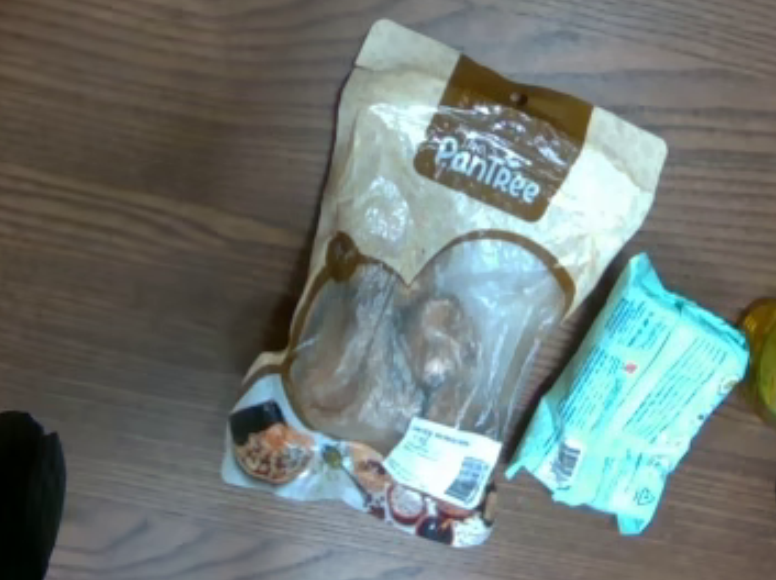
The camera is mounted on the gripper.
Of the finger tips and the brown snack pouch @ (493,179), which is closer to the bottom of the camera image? The finger tips.
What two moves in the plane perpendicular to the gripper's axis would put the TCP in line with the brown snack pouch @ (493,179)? Right: 1.8 inches, down: 2.6 inches.
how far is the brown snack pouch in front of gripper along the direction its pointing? 9.3 inches.
